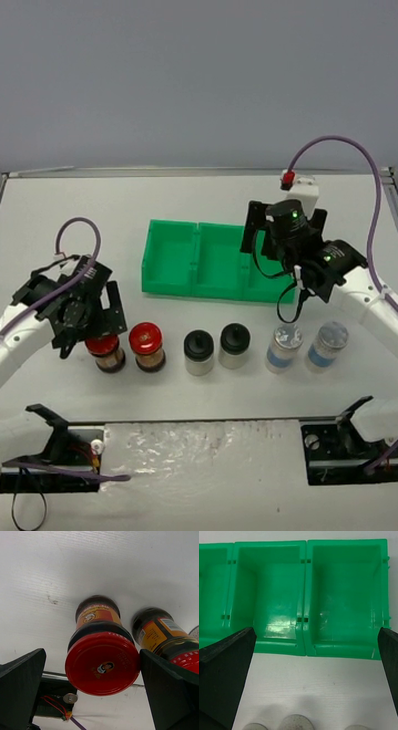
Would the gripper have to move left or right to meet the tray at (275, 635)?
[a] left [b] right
[a]
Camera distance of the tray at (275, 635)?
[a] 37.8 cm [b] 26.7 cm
[a]
